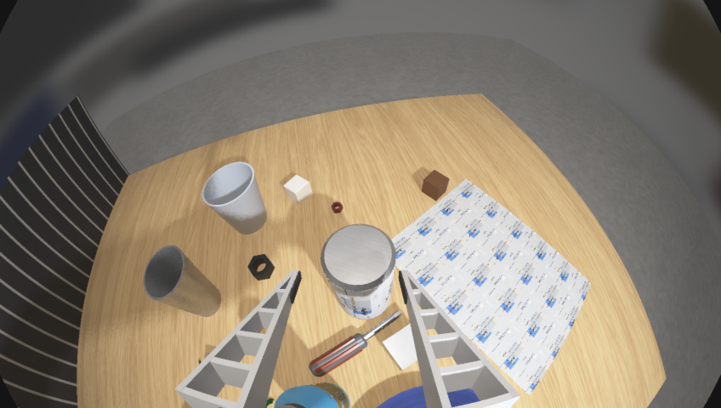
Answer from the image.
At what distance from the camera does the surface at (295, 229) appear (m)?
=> Close to 0.375 m.
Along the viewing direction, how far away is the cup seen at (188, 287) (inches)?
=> Depth: 9.0 in.
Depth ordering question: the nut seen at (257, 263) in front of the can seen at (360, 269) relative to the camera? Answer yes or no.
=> no
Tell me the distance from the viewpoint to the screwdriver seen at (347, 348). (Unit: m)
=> Approximately 0.244 m.
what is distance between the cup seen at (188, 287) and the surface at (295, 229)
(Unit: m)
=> Roughly 0.185 m.
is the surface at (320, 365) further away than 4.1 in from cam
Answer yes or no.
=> yes
